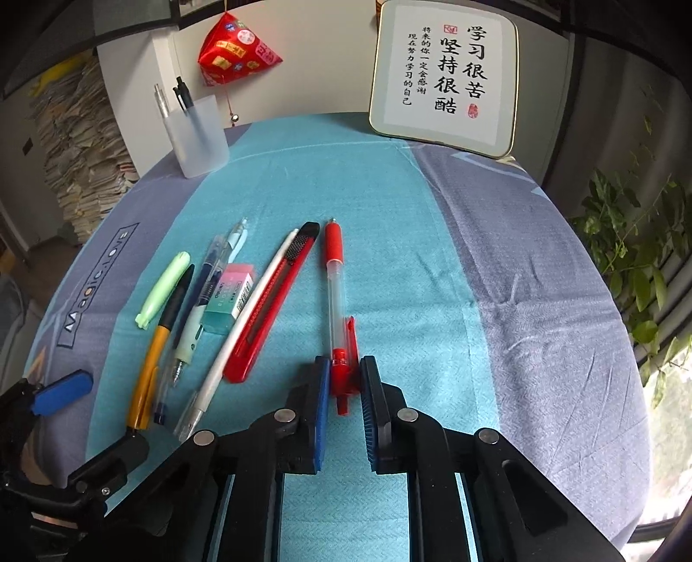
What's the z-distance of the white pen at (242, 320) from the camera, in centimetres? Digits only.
14.0
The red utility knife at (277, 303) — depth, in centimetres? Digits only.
14.7
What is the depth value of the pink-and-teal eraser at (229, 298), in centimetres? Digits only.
14.4
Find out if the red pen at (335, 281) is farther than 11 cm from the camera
Yes.
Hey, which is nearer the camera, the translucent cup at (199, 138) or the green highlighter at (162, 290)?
green highlighter
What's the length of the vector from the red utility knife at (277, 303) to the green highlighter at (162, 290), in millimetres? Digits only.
89
